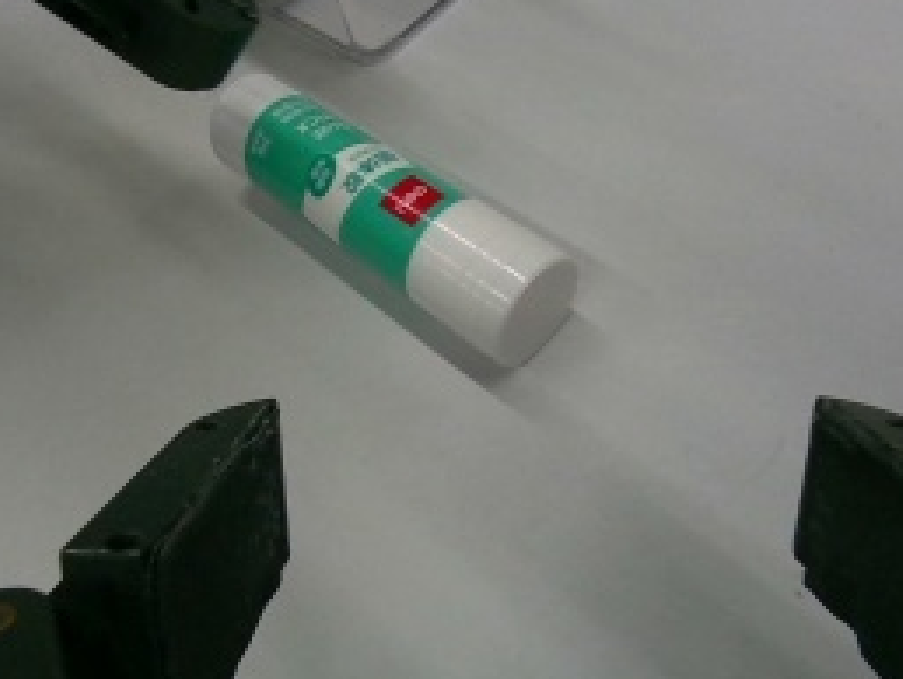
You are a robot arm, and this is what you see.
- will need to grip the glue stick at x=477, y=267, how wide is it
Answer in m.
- 0.023 meters
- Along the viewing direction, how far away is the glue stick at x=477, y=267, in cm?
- 14.9 centimeters
